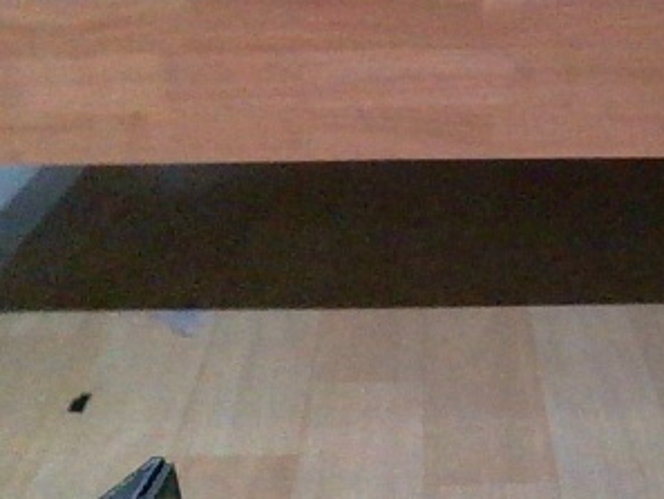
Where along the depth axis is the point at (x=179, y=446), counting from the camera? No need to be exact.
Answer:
0.95 metres
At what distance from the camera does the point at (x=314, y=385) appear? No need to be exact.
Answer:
1.02 metres
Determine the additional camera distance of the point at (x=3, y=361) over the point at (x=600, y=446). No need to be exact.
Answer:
0.21 metres
